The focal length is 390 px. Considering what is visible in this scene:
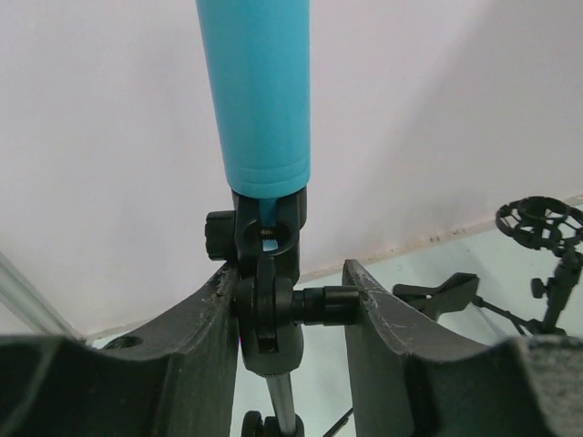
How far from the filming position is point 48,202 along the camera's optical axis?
52.8 centimetres

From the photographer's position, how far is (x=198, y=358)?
73 mm

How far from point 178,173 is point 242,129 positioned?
44.2cm

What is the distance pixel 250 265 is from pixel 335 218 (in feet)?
1.692

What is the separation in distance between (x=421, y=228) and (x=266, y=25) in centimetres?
64.0

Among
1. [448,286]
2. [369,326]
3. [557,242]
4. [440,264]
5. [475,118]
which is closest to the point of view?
[369,326]

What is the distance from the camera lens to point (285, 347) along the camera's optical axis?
12.1cm

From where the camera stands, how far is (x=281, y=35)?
0.099 meters

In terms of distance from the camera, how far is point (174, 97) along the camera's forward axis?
472 mm

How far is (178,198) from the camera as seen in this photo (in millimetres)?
560

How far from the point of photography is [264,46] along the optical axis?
0.327 ft

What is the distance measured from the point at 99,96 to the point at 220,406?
0.457 m

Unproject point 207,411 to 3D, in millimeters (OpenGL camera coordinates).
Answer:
(-17, -39, -79)

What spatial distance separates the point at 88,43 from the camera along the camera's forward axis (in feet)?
1.379

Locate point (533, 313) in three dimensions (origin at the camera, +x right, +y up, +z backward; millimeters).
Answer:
(342, -135, -541)

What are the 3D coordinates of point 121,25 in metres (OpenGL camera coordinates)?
(-0.179, 0.204, -0.415)

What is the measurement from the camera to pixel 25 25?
401 millimetres

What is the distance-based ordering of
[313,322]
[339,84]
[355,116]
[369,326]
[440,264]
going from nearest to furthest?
1. [369,326]
2. [313,322]
3. [339,84]
4. [355,116]
5. [440,264]

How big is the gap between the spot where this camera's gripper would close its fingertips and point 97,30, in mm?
399

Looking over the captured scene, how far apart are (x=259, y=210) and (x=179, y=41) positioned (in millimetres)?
377

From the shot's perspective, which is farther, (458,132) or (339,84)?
(458,132)

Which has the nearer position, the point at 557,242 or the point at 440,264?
the point at 557,242

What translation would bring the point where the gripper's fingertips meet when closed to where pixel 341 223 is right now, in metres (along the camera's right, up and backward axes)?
(0.080, 0.011, -0.497)

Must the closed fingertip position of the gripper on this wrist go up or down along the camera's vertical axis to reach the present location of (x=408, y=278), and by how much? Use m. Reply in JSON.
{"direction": "down", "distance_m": 0.078}

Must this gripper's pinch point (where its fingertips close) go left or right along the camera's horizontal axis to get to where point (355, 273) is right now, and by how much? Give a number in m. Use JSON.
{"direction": "right", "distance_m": 0.019}

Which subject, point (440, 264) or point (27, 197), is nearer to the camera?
point (27, 197)

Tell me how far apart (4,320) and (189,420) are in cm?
65.0
